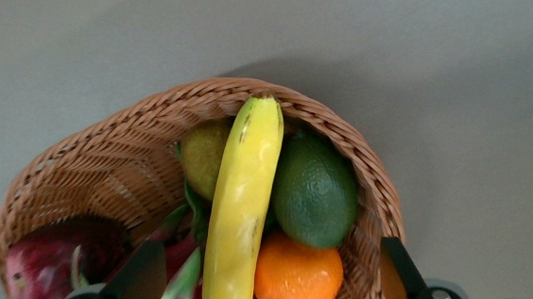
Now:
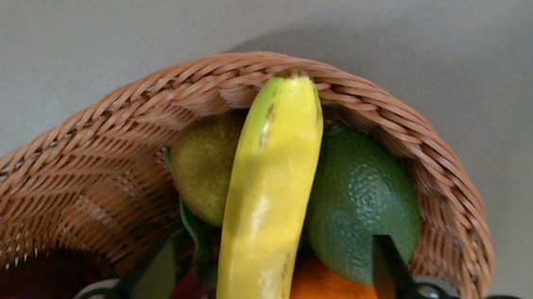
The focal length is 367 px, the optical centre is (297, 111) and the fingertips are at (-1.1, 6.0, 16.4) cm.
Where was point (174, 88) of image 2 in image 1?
[186, 99]
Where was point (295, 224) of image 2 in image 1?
[262, 198]
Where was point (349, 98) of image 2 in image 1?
[305, 113]
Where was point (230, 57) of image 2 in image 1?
[226, 80]
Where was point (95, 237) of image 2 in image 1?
[118, 207]
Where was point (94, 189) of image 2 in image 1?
[121, 169]
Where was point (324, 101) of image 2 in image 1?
[289, 114]
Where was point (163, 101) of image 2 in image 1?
[178, 107]
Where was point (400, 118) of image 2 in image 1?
[340, 130]
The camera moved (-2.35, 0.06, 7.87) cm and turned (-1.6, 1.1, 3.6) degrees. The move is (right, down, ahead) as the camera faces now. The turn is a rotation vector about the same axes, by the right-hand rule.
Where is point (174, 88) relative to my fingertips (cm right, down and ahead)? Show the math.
Same point in image 1: (186, 99)
Lens distortion: small
Corrected for the turn = (186, 99) rotated by (1.6, -1.1, -3.6) degrees = (177, 96)
Parallax in y = 96 - 88 = 8 px, too small to triangulate
Depth: about 17.9 cm
Right of the camera = (x - centre x) * depth / focal length = (174 - 297) * 17.9 / 367 = -6.0 cm
Down from the camera = (y - centre y) * depth / focal length = (88 - 111) * 17.9 / 367 = -1.1 cm
From the fingertips = (right, down, depth) - fingertips = (-6.0, -1.1, 17.9) - (-1.1, 6.0, 16.4) = (-4.9, -7.1, 1.5) cm
Between the fingers? no
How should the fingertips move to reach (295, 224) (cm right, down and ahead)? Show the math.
Same point in image 1: (262, 198)
Lens distortion: small
Corrected for the turn = (262, 198) rotated by (1.6, -1.1, -3.6) degrees = (260, 190)
Parallax in x = 260 - 295 = -35 px
Pixels from centre = 260 - 297 = -37 px
Depth = (focal length * move right - pixels from centre * move ahead) / parallax = (367 * (-2.35) - (-37) * 7.87) / (-35) = (-862.45 - (-291.19)) / (-35) = -571.26 / (-35) = 16.3 cm
Right of the camera = (x - centre x) * depth / focal length = (295 - 297) * 16.3 / 367 = -0.1 cm
Down from the camera = (y - centre y) * depth / focal length = (224 - 111) * 16.3 / 367 = 5.0 cm
From the fingertips = (right, down, depth) - fingertips = (-0.1, 5.0, 16.3) - (-1.1, 6.0, 16.4) = (1.0, -1.0, -0.1) cm
Between the fingers? yes
